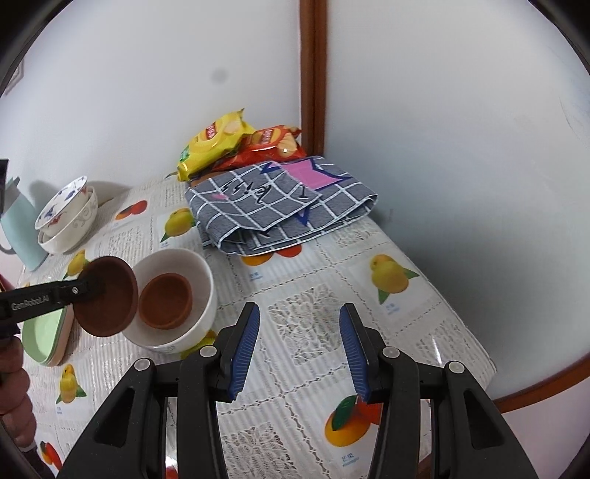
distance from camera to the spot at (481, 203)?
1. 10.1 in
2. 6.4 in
1
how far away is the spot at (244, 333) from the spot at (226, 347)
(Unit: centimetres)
1.4 cm
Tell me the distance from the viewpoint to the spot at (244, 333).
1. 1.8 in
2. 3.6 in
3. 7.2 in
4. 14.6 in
2
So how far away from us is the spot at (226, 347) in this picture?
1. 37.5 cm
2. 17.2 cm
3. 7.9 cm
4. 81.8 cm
3
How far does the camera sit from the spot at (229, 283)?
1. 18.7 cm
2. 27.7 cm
2
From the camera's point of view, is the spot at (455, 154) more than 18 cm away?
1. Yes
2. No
1
